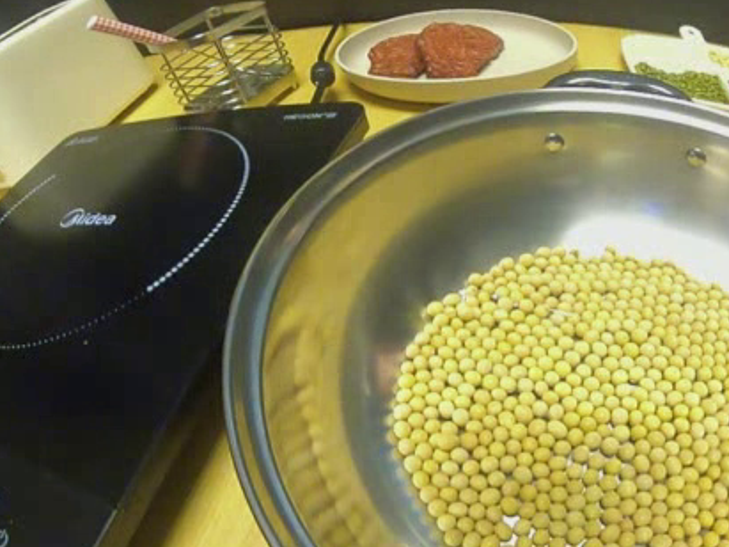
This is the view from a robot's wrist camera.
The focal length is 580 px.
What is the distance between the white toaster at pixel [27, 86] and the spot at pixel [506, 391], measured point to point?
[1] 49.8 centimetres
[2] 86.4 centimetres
1
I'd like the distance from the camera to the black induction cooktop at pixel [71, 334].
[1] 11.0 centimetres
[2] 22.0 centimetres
2
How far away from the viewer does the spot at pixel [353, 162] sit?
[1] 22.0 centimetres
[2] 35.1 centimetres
1
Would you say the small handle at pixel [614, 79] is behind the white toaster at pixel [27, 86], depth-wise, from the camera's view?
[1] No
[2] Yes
1
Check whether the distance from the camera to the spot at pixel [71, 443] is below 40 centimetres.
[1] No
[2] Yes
2
